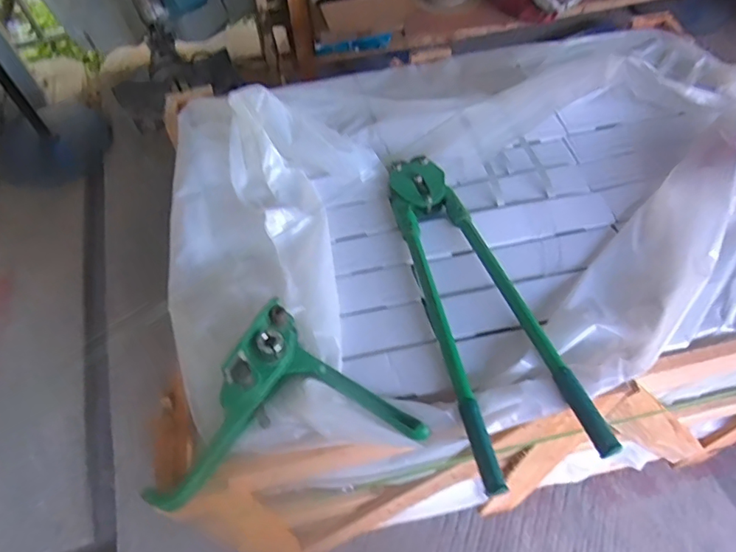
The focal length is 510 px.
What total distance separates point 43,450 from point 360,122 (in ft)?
4.15

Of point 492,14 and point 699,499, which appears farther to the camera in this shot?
point 492,14

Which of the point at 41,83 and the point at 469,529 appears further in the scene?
the point at 41,83

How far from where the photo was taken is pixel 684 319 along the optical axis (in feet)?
2.25

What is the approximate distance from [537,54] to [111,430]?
1453mm

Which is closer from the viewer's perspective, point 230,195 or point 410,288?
point 410,288

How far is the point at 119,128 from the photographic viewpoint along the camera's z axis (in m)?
1.98

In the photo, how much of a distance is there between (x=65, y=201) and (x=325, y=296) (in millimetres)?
1588

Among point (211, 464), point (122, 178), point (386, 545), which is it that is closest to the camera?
point (211, 464)

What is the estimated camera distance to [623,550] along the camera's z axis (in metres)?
1.27

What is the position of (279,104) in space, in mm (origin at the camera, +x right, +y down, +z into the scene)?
(-146, -281, 838)

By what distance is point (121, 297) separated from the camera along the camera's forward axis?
5.575 feet

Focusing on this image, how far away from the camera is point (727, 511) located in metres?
1.31

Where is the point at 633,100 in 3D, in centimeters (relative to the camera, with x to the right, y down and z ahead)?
(50.8, -33.4, 97.5)

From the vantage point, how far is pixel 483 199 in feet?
2.75

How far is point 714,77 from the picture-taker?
1.02 metres

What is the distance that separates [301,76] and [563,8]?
3.418 feet

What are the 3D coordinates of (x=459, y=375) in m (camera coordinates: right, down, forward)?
(0.112, 0.123, 0.630)

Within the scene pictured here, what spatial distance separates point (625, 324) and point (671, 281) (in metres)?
0.10

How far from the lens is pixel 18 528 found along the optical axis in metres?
1.30

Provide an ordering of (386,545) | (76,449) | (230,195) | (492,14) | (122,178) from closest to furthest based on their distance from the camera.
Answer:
(230,195), (386,545), (76,449), (122,178), (492,14)

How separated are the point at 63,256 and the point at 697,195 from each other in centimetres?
183.2

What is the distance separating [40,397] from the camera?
1.49m
